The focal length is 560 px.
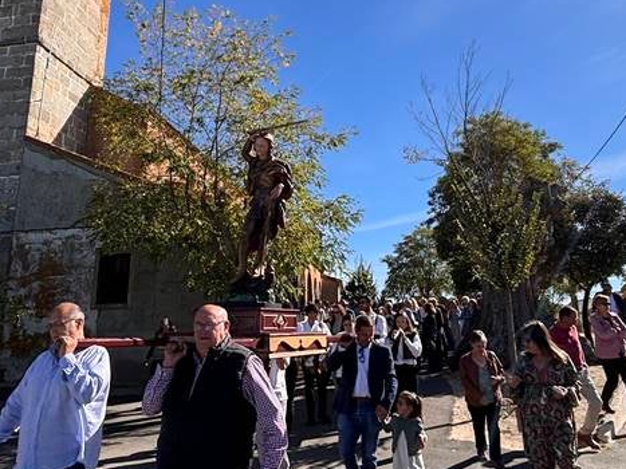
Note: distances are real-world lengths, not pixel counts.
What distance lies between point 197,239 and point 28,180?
6.64 meters

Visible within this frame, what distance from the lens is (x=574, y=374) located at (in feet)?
17.0

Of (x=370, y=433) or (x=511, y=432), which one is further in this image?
(x=511, y=432)

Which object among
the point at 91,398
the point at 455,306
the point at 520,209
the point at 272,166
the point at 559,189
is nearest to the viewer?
the point at 91,398

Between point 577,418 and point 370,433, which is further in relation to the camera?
point 577,418

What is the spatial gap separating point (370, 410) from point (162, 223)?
7.87m

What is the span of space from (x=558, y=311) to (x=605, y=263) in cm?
1812

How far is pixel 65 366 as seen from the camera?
3.37m

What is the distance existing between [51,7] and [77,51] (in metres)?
1.66

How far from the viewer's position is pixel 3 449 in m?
9.15

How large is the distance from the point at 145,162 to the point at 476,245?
7.76 m

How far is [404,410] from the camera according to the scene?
5402 mm

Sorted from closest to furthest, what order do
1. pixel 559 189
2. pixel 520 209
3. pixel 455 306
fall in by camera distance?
1. pixel 520 209
2. pixel 455 306
3. pixel 559 189

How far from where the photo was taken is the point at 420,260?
158ft

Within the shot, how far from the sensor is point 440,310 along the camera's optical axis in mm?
15432

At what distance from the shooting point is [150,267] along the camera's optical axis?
15.4 metres

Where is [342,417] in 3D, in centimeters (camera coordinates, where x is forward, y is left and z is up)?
(595, -31, -188)

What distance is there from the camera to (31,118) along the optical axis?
16.4 meters

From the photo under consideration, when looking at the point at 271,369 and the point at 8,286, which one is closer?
the point at 271,369

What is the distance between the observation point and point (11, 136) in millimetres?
16355

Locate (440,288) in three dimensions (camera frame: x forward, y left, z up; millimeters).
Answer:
(47511, -10735, -4469)

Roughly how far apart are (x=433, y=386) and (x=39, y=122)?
13397 millimetres

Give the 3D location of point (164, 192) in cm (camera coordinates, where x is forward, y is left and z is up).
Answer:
(1264, 335, 98)
